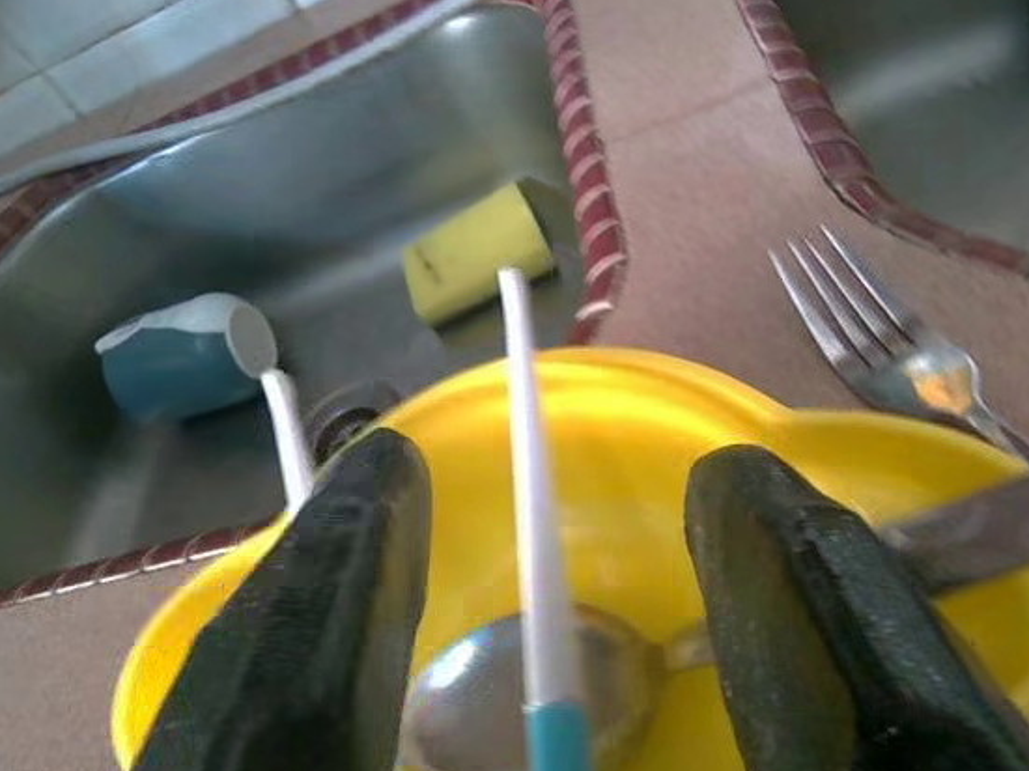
* **d(the fork at pixel (889, 357), the yellow sponge at pixel (452, 264)):** 34.4cm
* **the yellow sponge at pixel (452, 264) long side:** 9.4cm
